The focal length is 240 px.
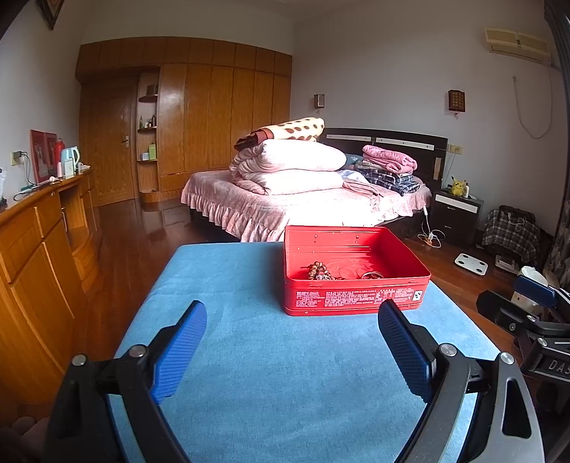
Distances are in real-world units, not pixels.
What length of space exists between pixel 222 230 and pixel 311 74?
302.6 centimetres

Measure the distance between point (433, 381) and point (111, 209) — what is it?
3.779m

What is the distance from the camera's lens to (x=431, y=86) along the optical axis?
1.904 m

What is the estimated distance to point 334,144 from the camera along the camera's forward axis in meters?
3.220

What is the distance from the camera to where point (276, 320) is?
13.39 inches

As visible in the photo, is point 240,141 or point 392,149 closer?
point 240,141

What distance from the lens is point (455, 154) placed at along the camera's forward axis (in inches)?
76.38

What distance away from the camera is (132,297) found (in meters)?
1.122

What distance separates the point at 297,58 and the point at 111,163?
3614 mm

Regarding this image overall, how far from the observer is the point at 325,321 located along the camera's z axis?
1.106 ft

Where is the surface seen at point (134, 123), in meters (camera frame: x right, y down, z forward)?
(-2.366, -1.702, 2.829)

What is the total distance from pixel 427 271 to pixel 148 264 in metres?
1.716

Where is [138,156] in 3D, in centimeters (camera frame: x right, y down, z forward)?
(-219.0, -113.6, 289.0)

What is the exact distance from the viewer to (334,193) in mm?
1469

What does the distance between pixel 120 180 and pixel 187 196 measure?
1772 mm

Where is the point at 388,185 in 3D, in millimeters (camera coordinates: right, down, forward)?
(848, -387, 1778)

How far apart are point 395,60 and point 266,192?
2584 mm

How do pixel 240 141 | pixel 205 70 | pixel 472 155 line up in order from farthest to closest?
pixel 205 70
pixel 472 155
pixel 240 141

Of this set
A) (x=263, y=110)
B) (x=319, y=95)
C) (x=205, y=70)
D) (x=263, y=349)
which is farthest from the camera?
(x=263, y=110)

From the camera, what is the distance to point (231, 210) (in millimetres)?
1476

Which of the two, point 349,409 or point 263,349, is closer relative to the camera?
point 349,409

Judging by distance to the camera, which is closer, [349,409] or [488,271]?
[349,409]

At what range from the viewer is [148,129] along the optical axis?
2734 millimetres
